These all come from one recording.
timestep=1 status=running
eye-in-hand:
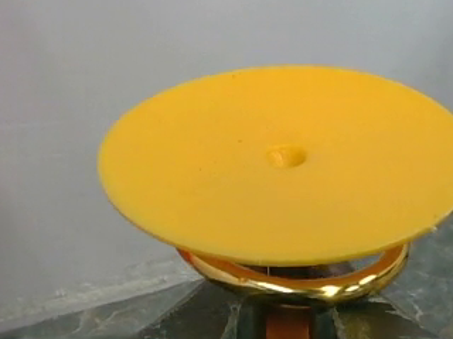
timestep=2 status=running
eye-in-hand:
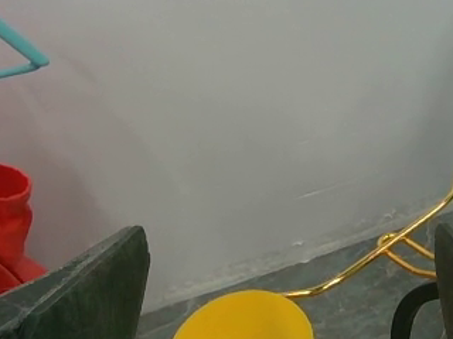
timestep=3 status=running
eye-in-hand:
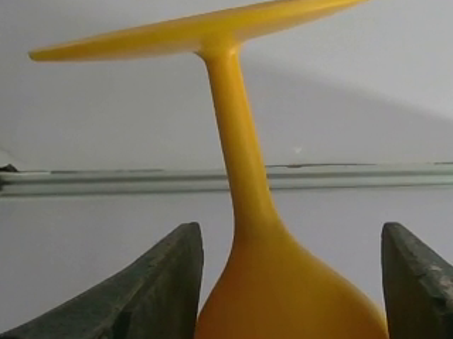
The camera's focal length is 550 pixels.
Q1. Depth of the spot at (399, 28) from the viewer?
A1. 51.6cm

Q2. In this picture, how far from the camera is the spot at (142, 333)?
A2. 9.6cm

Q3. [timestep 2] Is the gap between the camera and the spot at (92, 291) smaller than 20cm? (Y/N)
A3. Y

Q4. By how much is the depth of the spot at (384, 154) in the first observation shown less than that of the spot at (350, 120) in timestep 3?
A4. 58.3cm

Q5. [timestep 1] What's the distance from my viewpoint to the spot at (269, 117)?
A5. 12.1cm

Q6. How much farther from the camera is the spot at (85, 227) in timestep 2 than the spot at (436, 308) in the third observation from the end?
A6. 15.4cm

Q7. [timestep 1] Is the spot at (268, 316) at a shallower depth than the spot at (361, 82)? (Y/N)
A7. Y

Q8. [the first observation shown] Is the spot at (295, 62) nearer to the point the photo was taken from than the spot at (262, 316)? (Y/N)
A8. N

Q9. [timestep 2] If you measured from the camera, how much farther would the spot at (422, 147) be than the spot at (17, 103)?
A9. 11.2cm

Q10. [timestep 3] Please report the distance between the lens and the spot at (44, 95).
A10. 66.2cm

